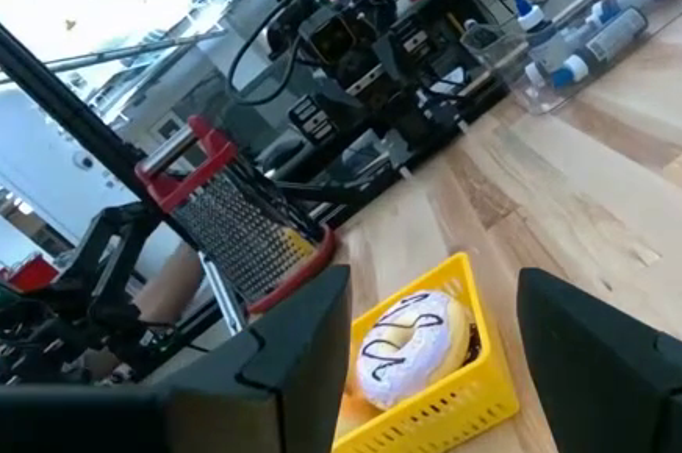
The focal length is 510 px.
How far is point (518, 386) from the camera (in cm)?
31.5
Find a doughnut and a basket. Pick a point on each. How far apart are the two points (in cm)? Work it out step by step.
Doughnut: at (413, 345), depth: about 30.5 cm
Basket: at (470, 402), depth: about 28.7 cm
Offset across the image: about 4.1 cm
Depth offset = 30.5 - 28.7 = 1.8 cm
Straight-line distance = sqrt(offset across the image^2 + depth offset^2) = sqrt(4.1^2 + 1.8^2) = 4.5 cm
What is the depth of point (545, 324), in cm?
9.0
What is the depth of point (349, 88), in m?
0.572
